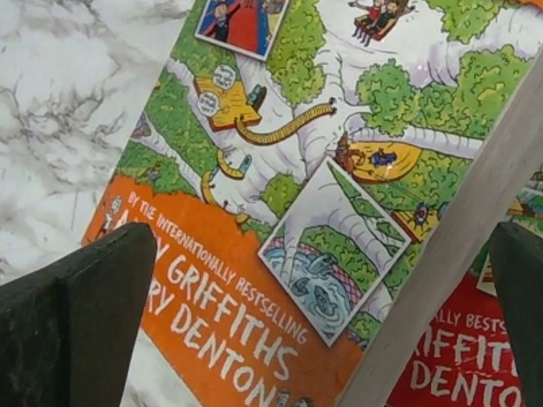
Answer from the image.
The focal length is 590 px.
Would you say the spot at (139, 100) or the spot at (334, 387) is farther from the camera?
The spot at (139, 100)
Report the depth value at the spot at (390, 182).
153 mm
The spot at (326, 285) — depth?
163 mm
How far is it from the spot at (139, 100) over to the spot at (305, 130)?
286 mm
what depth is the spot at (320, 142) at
170 mm
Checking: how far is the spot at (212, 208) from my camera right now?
195 mm
